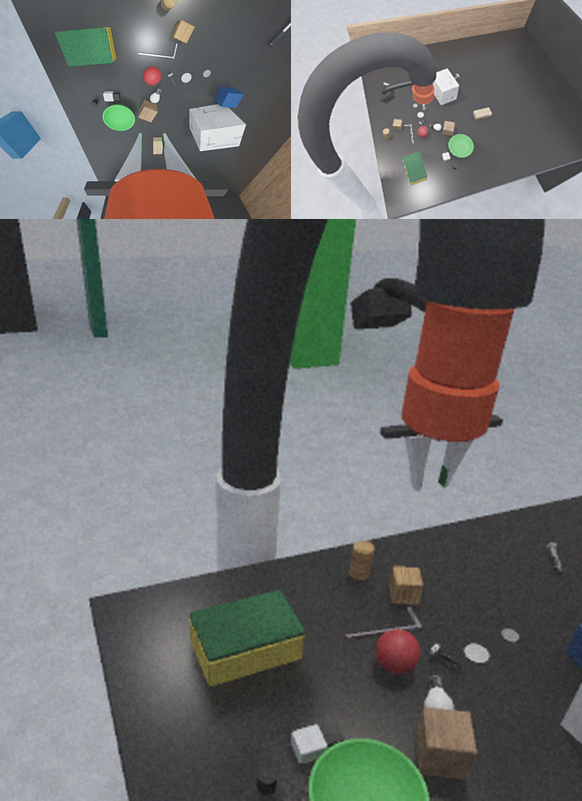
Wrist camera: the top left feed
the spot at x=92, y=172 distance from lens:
184 centimeters.
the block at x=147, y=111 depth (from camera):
33 centimeters.
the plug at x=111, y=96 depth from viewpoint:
33 centimeters.
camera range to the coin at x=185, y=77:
32 centimeters.
